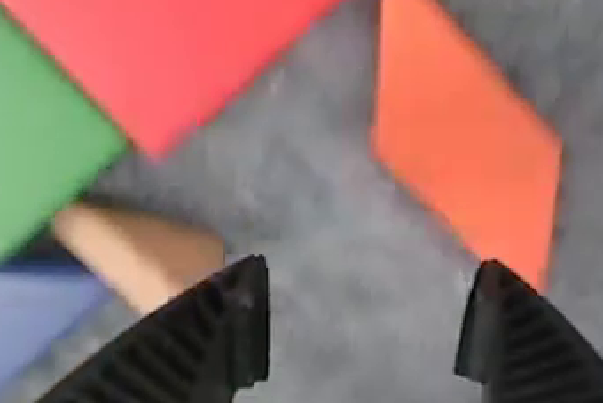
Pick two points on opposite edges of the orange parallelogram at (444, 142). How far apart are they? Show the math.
Physical span ≈ 2.8 cm
Edge pixels: (400, 182), (509, 85)
Apparent span = √((509 − 400)² + (182 − 85)²) = 146 px
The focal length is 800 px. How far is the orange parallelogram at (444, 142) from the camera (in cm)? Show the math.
Depth = focal length × physical span ÷ apparent span = 800 × 2.8 ÷ 146 = 15.3 cm
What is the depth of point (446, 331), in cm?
17.4
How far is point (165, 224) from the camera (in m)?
0.16
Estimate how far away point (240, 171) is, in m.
0.16
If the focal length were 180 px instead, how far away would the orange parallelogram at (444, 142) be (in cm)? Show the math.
Depth = focal length × physical span ÷ apparent span = 180 × 2.8 ÷ 146 = 3.5 cm
